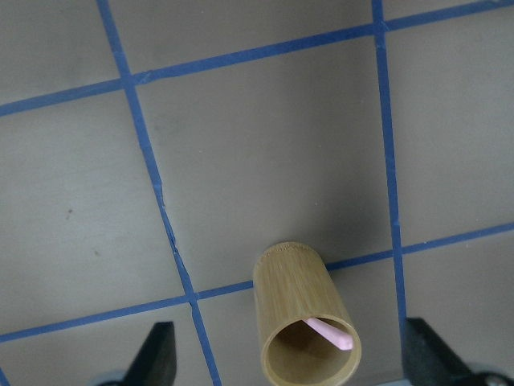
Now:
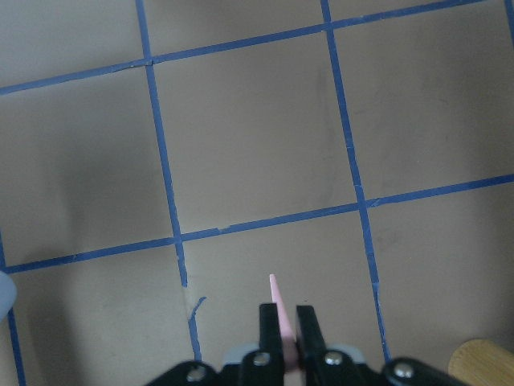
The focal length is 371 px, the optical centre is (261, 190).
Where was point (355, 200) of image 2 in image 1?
[117, 75]
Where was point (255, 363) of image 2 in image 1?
on the gripper
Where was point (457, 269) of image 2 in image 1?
[261, 163]
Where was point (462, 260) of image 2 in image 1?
[267, 151]
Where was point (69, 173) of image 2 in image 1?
out of view
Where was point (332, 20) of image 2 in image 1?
out of view
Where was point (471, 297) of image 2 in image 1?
[279, 195]
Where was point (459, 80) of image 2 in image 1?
out of view
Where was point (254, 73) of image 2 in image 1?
out of view
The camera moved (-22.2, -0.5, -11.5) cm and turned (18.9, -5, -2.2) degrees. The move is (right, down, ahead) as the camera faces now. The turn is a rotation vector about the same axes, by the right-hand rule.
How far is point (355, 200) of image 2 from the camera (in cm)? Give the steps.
Same point in image 1: (117, 75)
Lens distortion: small
Corrected for the turn = (117, 75) rotated by (-18.9, 5, 2.2) degrees = (161, 198)
Disparity in x = 161 - 355 = -194 px
Pixels from centre = 161 - 261 = -100 px
Depth = (focal length * move right - pixels from centre * move ahead) / disparity = (371 * (-22.2) - (-100) * (-11.5)) / (-194) = (-8236.2 - 1150) / (-194) = -9386.2 / (-194) = 48.4 cm
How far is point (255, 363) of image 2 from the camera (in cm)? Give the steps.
Same point in image 1: it moves with the camera, so can't triangulate
Estimated depth: about 11.1 cm
